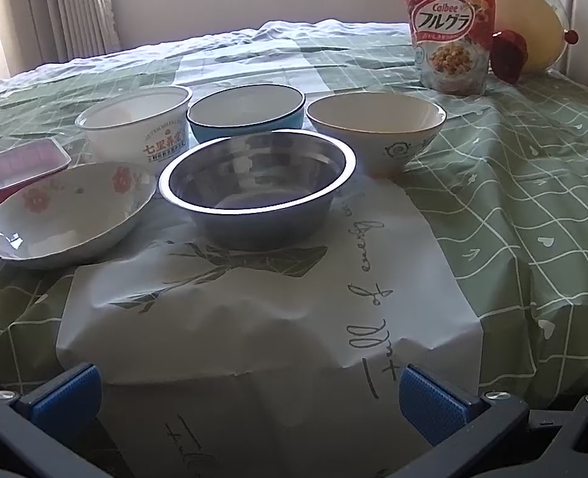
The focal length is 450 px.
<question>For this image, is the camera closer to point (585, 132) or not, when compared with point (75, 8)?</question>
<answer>Yes</answer>
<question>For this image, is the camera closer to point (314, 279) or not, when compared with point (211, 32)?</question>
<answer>Yes</answer>
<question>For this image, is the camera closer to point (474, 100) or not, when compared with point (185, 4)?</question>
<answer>Yes</answer>
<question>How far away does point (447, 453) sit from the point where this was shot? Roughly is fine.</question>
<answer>3 inches.</answer>
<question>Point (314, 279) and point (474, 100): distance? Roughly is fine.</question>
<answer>About 20 inches apart.</answer>
